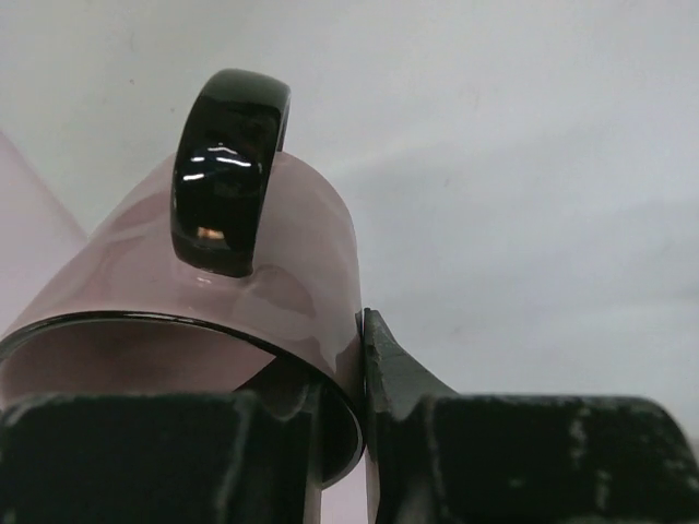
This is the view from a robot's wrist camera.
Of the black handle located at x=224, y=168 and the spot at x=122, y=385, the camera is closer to the black handle located at x=224, y=168.
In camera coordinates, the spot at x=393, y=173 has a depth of 37 cm.
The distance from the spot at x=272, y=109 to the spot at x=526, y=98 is 28 cm.
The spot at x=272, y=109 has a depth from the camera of 7 cm.
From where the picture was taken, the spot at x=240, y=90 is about 7 cm away.
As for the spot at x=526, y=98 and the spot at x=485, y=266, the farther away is the spot at x=485, y=266.
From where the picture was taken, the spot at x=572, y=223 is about 34 cm away.
